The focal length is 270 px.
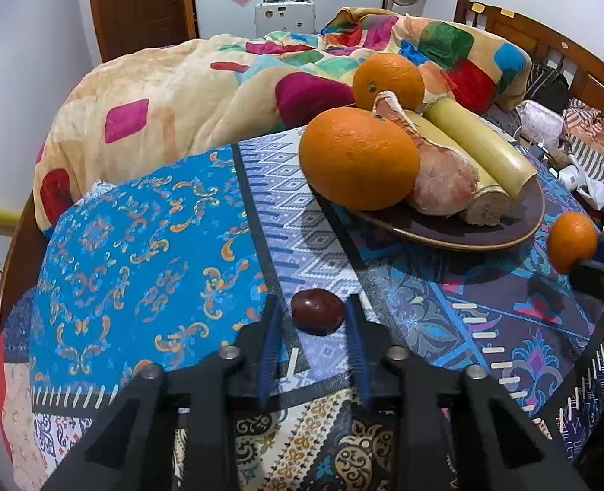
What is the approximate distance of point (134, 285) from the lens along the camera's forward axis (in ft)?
0.450

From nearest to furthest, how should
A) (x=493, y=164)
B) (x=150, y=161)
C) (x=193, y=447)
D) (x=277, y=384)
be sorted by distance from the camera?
(x=193, y=447)
(x=277, y=384)
(x=493, y=164)
(x=150, y=161)

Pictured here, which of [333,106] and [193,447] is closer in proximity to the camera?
[193,447]

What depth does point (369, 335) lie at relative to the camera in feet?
0.291

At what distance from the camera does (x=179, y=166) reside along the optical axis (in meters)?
0.204

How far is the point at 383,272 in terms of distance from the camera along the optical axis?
0.137 meters

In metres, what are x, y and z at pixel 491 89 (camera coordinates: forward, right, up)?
(0.410, 0.427, 0.352)

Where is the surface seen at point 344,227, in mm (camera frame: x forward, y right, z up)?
(157, 25, 10)

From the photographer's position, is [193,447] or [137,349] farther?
[137,349]

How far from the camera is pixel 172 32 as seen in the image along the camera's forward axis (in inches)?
59.99

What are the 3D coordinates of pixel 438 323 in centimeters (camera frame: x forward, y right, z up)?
(11.6, 6.8, -4.0)

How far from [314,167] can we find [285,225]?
52 mm

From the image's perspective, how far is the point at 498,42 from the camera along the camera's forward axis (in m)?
0.358

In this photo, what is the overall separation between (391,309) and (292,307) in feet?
0.160

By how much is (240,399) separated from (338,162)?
0.097 m

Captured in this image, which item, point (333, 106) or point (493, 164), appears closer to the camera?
point (493, 164)

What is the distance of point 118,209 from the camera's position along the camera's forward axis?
17.6 cm

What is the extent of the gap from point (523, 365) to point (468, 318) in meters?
0.046

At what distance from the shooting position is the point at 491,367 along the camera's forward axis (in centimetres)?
9.7

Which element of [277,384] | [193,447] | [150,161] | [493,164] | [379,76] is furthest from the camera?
[150,161]

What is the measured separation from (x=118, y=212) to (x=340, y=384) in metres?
0.196

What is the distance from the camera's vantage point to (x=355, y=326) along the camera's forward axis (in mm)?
96

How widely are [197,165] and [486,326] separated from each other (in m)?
0.235
